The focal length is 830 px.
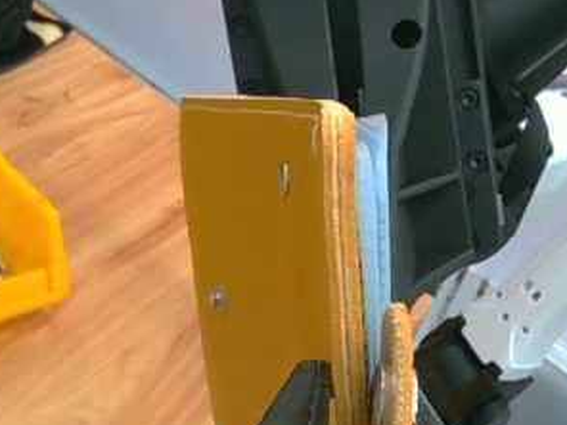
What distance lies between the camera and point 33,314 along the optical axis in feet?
2.154

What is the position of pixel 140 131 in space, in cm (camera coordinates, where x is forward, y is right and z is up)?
(88.9, -14.5, 8.3)

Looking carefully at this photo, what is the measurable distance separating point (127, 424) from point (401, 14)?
477 mm

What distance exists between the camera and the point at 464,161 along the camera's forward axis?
0.236 m

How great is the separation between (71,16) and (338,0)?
908mm

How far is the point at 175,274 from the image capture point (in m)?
0.756

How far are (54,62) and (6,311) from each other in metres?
0.377

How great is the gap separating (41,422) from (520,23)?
1.452 ft

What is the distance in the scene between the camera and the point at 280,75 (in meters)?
0.216

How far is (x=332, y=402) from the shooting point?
11.9 centimetres

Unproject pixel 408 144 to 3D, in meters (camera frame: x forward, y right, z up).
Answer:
(0.225, 0.034, 0.018)

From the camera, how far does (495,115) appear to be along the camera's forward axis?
33.8 cm

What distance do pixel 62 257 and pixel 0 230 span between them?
5.5cm

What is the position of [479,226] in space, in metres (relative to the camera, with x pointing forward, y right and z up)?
(0.240, 0.058, -0.004)

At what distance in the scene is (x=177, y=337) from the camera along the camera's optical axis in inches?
27.60

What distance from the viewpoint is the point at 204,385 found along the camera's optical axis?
0.676 metres

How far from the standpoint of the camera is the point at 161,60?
3.410 ft
